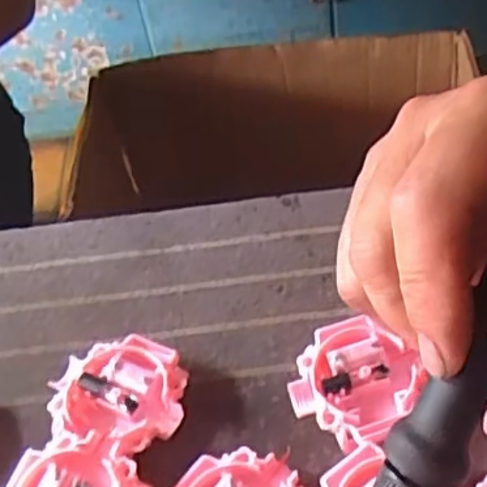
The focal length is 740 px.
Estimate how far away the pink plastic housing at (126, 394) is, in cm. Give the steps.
Edges: (49, 385), (187, 385)
Actual span: about 5.6 cm
Span in pixels = 187 - 49 = 138 px
Depth = focal length * actual span / span in pixels = 740 * 5.6 / 138 = 30.0 cm
